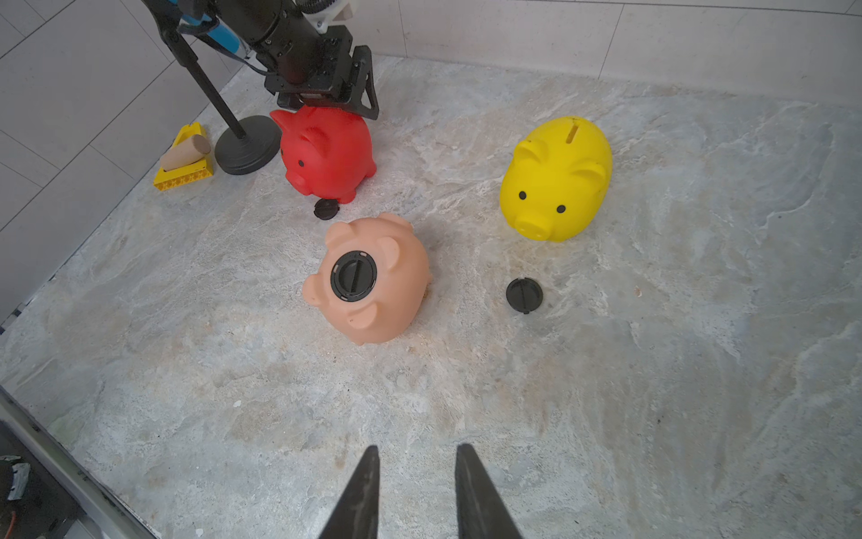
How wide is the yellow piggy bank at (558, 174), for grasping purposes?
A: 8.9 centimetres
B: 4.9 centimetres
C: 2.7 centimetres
A
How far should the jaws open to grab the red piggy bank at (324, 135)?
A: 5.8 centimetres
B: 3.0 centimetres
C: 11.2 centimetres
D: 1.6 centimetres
C
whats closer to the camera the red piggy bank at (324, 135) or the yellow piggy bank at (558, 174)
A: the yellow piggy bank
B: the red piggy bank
A
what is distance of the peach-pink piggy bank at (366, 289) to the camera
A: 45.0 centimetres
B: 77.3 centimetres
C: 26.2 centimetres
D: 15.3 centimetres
C
